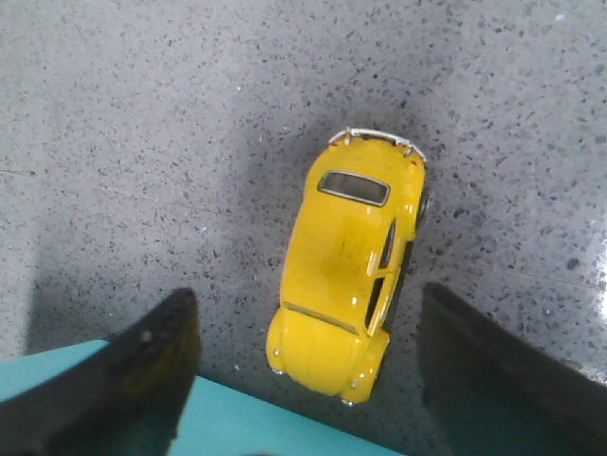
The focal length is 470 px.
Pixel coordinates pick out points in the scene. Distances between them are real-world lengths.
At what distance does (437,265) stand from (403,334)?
3.2 cm

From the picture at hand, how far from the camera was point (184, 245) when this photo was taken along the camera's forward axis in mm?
229

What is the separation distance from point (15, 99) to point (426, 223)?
0.784 feet

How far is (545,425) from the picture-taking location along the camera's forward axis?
0.200 feet

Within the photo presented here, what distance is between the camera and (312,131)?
0.672ft

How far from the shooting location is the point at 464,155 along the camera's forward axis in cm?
18.3

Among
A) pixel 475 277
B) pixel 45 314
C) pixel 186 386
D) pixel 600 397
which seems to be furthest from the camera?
pixel 45 314

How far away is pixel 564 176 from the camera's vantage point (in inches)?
6.73

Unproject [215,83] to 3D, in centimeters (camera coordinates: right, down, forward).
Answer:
(-4.2, -5.9, 22.1)

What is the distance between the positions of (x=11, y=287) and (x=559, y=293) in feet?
0.91

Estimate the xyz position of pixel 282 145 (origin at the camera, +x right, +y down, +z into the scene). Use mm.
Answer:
(-10, -28, 210)

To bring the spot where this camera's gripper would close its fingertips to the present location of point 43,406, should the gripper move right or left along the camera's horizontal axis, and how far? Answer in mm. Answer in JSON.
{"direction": "left", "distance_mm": 34}

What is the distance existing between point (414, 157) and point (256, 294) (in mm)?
95

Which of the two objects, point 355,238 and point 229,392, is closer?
point 355,238

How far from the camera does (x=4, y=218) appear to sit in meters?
0.27

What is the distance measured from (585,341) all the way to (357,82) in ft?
0.43

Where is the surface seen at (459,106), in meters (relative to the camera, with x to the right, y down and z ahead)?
(0.061, -0.040, 0.183)

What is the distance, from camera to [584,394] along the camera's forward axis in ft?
0.22

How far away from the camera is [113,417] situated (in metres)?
0.07

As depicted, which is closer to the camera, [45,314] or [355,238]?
[355,238]

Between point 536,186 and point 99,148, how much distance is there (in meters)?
0.21

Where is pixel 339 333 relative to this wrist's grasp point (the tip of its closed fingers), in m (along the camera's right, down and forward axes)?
(0.013, 0.012, 0.054)

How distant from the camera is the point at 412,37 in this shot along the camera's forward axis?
0.19m

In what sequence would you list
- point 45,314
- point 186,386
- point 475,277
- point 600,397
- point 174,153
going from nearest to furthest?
point 600,397, point 186,386, point 475,277, point 174,153, point 45,314

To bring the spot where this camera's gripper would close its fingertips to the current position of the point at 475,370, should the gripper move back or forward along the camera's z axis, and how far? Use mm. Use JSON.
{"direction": "back", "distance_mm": 32}

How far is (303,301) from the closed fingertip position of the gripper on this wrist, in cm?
5.2

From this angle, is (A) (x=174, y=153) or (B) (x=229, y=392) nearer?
(B) (x=229, y=392)
